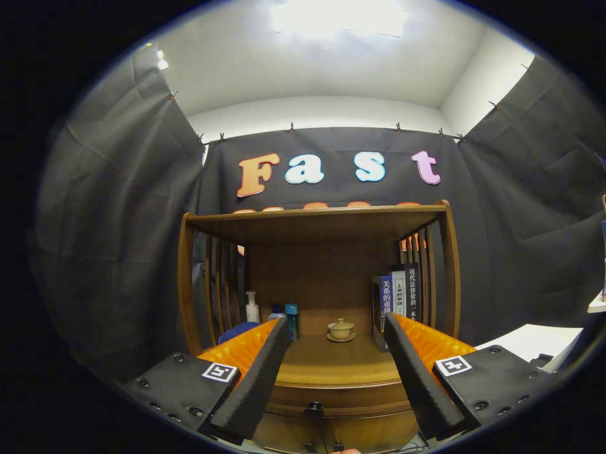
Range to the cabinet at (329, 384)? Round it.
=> 0.30 m.
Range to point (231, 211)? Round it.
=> 1.41 m.
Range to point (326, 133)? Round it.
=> 1.51 m.
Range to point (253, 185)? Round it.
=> 1.45 m.
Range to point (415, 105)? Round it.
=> 1.86 m.
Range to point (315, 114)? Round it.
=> 1.86 m.
